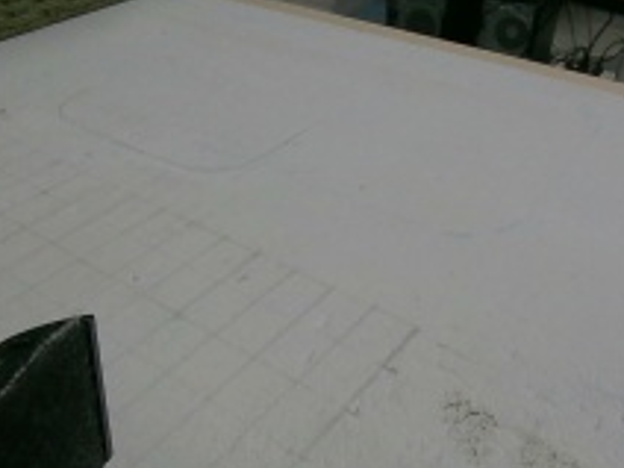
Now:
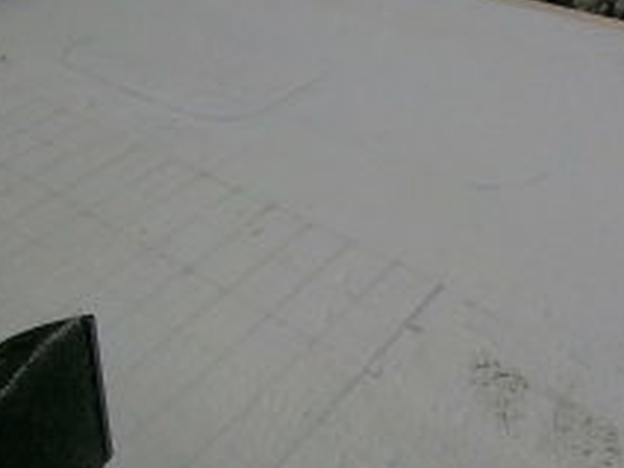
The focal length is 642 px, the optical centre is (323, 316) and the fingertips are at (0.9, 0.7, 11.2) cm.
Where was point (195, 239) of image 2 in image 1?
[184, 286]
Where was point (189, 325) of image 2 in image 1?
[178, 367]
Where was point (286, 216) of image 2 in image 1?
[271, 263]
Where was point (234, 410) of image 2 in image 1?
[220, 448]
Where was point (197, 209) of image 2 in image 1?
[187, 257]
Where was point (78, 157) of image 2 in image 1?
[73, 206]
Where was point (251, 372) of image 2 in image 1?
[237, 412]
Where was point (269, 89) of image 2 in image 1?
[256, 142]
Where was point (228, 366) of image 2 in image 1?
[214, 406]
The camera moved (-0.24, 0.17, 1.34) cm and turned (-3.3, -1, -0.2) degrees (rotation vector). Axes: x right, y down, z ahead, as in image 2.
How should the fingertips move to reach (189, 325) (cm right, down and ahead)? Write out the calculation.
Same point in image 1: (178, 367)
Lens distortion: small
With the camera's turn undone = (178, 367) rotated by (3.3, 1, 0.2) degrees = (190, 329)
Parallax in y = 329 − 325 = 4 px, too small to triangulate
Depth ≈ 21.2 cm
Right of the camera = (x − centre x) × depth ÷ focal length = (189 − 323) × 21.2 ÷ 642 = -4.4 cm
Down from the camera = (y − centre y) × depth ÷ focal length = (325 − 316) × 21.2 ÷ 642 = 0.3 cm
Offset = (right, down, depth) − fingertips = (-4.4, 0.3, 21.2) − (0.9, 0.7, 11.2) = (-5.3, -0.4, 10.0) cm
If I closed now, would that point be between the fingertips? no
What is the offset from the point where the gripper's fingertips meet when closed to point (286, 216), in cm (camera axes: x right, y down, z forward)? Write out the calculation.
Same point in image 1: (271, 263)
Lens distortion: small
With the camera's turn undone = (271, 263) rotated by (3.3, 1, 0.2) degrees = (282, 225)
Parallax in y = 225 − 216 = 9 px, too small to triangulate
Depth ≈ 25.3 cm
Right of the camera = (x − centre x) × depth ÷ focal length = (286 − 323) × 25.3 ÷ 642 = -1.5 cm
Down from the camera = (y − centre y) × depth ÷ focal length = (216 − 316) × 25.3 ÷ 642 = -3.9 cm
Offset = (right, down, depth) − fingertips = (-1.5, -3.9, 25.3) − (0.9, 0.7, 11.2) = (-2.4, -4.6, 14.1) cm
If I closed now, would that point be between the fingertips? no
